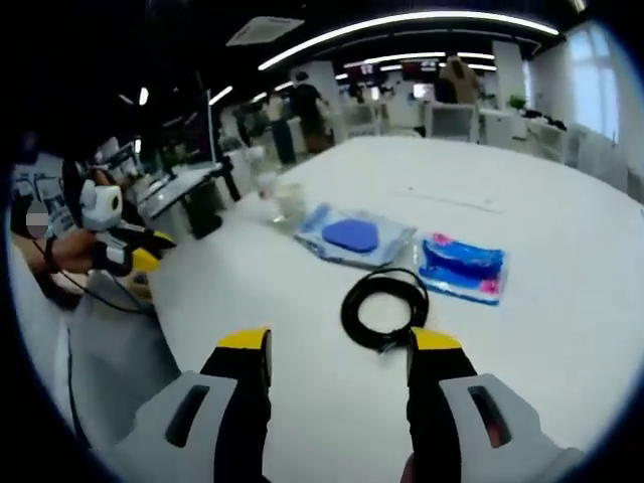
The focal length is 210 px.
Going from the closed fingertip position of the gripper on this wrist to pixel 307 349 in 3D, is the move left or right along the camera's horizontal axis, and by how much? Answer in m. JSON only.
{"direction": "left", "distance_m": 0.039}

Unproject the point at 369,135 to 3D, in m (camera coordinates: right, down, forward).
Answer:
(0.517, -1.337, 2.567)

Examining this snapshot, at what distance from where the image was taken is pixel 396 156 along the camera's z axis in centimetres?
72.0

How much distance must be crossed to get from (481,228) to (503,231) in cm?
4.8

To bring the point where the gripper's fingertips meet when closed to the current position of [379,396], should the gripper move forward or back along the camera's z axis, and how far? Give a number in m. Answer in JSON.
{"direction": "forward", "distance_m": 0.037}

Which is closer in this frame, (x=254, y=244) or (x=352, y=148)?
(x=254, y=244)

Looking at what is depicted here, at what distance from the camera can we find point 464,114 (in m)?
1.156

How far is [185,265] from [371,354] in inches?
18.15

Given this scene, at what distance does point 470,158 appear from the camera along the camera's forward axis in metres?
0.609

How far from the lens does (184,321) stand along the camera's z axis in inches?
11.33

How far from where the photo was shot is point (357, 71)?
9.505 ft

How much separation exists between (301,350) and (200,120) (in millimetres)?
691

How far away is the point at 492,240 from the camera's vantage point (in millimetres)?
292

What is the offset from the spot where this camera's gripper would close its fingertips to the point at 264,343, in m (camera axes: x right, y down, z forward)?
(-0.041, -0.008, -0.045)

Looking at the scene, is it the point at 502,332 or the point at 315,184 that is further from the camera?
the point at 315,184

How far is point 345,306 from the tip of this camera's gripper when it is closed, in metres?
0.137

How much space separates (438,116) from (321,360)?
1651 mm

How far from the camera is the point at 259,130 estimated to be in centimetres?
388.7

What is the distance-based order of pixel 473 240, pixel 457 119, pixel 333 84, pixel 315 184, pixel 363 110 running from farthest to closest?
pixel 333 84 → pixel 363 110 → pixel 457 119 → pixel 315 184 → pixel 473 240

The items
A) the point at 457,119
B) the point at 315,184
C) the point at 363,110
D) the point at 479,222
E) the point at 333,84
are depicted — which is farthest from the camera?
the point at 333,84

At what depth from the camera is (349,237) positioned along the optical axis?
0.365 metres

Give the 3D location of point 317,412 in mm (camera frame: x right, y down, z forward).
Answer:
(-13, 179, 163)

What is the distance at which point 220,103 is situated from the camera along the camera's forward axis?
3.557 meters

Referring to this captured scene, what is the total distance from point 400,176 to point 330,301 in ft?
1.408

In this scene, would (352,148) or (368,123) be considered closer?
(352,148)

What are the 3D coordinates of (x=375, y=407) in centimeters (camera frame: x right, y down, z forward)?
(4.4, 16.8, 15.7)

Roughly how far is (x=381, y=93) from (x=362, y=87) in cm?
34.9
